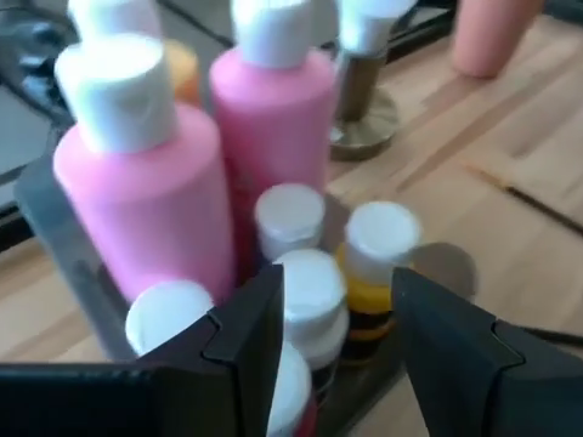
To drag a cursor across this photo from the yellow bottle at pixel x=383, y=231 to the white cap at pixel x=111, y=71, which way would you move the mouse, left or right?
A. right B. left
Answer: B
If the robot pushed the white cap at pixel x=111, y=71 sideways toward the yellow bottle at pixel x=383, y=231, would it push to the left or right, as seen by the camera?
A. right B. left
Answer: A
Is the strip of image to the left of the pink bottle at pixel x=137, y=159 narrower than the strip to its right?
A. yes B. no
Answer: A
If you cut the picture in two and binned the half with the pink bottle at pixel x=137, y=159, which half, right or left, did you bin?
A. left B. right
Answer: A
If a point cloud filter discards everything beyond a cutoff distance, which of the yellow bottle at pixel x=383, y=231 or the white cap at pixel x=111, y=71 could survive while the other is cut?
A. the white cap B. the yellow bottle
Answer: A
If the items were listed from top to bottom as they appear in the image, would the white cap at pixel x=111, y=71 come after the pink bottle at pixel x=137, y=159?
A. yes B. no
Answer: B
